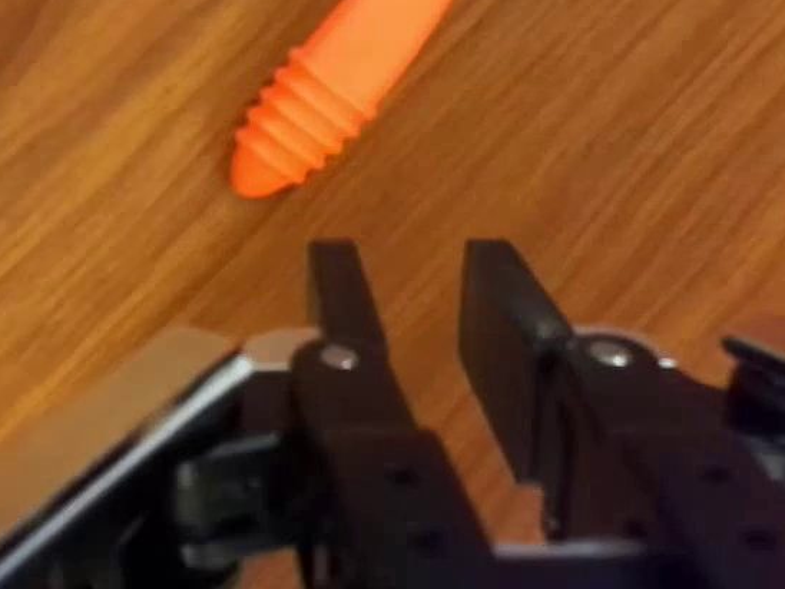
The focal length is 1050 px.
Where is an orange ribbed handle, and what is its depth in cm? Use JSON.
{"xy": [320, 101], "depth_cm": 22.6}
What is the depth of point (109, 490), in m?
0.103
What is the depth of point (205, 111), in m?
0.232
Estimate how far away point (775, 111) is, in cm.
26.0
